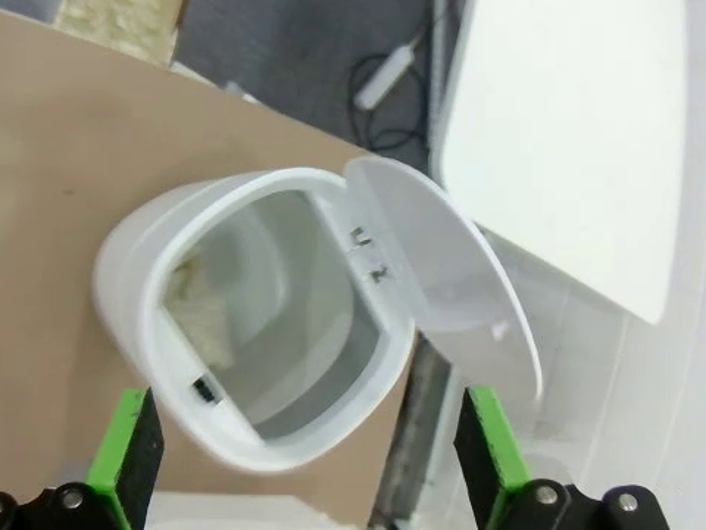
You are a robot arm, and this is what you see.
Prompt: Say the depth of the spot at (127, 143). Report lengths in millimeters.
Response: 310

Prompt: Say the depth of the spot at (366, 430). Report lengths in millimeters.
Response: 448

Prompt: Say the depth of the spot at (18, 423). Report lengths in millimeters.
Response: 283

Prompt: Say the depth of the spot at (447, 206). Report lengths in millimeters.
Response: 159

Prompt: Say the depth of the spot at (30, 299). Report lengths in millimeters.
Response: 283

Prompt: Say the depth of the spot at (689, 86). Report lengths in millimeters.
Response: 1219

